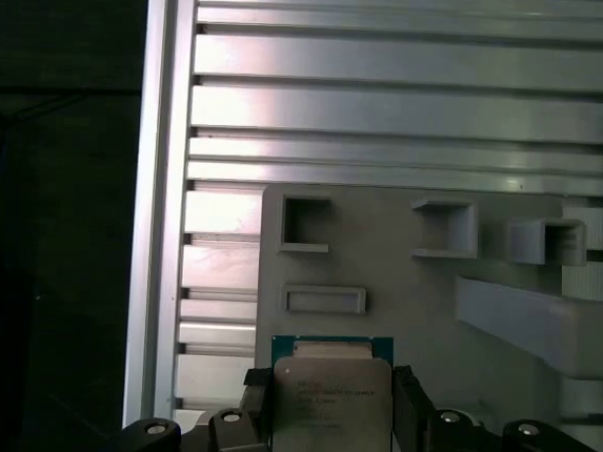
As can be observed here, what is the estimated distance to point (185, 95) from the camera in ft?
1.025

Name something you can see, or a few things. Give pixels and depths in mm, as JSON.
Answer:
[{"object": "cpu", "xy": [329, 419], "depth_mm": 149}, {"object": "grey plastic fixture", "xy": [435, 301], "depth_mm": 298}]

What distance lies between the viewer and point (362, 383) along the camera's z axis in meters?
0.149

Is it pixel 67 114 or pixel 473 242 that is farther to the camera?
pixel 67 114

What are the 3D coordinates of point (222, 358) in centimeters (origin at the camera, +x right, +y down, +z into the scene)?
(-5.7, 9.7, 30.5)

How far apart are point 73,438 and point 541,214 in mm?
1299

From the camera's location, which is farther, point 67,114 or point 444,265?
point 67,114

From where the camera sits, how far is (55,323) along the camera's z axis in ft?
3.786

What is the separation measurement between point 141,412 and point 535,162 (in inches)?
13.55

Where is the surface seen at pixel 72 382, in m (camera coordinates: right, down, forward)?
(-0.627, 0.427, 1.144)

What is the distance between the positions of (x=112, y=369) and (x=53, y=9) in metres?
1.053

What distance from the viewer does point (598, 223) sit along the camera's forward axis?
12.01 inches

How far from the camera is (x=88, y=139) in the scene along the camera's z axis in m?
1.179

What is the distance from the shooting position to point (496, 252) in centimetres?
29.9

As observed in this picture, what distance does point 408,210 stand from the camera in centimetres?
30.1

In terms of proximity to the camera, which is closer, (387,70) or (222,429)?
(222,429)

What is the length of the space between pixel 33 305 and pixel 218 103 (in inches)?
44.48

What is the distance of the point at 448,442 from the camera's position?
100 mm
